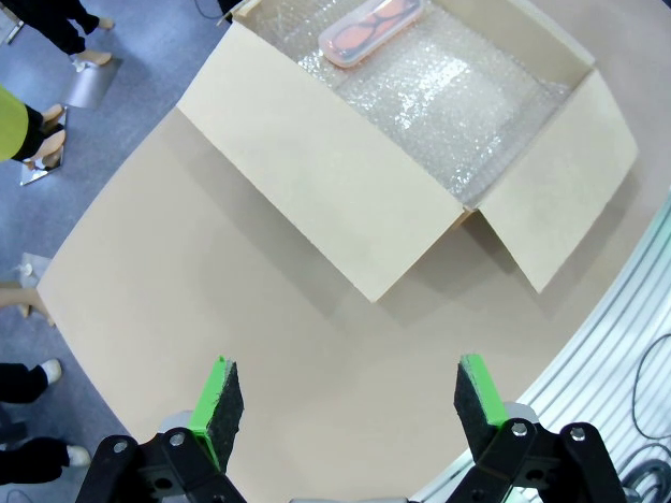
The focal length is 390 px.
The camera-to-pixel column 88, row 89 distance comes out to 159.4 centimetres.
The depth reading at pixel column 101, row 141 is 153.2 centimetres.
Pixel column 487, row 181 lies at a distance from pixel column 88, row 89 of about 200.6 centimetres.
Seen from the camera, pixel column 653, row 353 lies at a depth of 52.2 centimetres.
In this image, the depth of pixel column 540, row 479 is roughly 8.4 centimetres.
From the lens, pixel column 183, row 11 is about 160.2 centimetres away.
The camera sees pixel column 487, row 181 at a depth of 41.5 centimetres.
